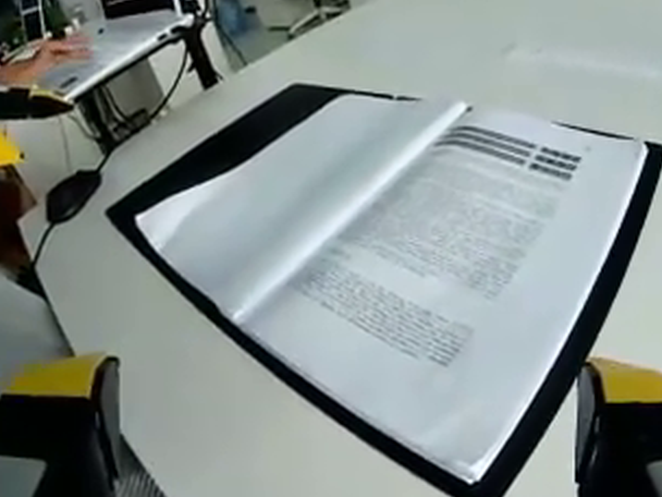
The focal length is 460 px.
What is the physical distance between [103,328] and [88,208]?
233 millimetres

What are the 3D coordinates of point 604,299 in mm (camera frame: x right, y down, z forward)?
(158, 36, 236)

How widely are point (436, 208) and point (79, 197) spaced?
0.439 meters

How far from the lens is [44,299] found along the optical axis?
40.0 centimetres

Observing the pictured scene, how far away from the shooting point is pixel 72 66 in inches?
24.74

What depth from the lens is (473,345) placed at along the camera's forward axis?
0.237 meters

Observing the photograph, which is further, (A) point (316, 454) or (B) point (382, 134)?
(B) point (382, 134)

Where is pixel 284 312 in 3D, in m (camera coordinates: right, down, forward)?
(-0.030, 0.042, 0.296)

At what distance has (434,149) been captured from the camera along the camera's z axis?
0.379 m

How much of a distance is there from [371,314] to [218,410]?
0.109 metres

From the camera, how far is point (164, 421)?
0.262m

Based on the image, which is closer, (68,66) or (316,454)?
(316,454)

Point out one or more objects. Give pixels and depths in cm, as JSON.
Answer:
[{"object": "folder", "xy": [194, 166], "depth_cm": 50.7}]

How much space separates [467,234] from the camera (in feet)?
0.988

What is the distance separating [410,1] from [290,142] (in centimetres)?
55.4

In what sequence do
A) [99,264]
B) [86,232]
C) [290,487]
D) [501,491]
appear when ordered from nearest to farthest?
[501,491] → [290,487] → [99,264] → [86,232]

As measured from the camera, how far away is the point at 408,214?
0.331 meters

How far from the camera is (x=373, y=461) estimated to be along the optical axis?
216 millimetres
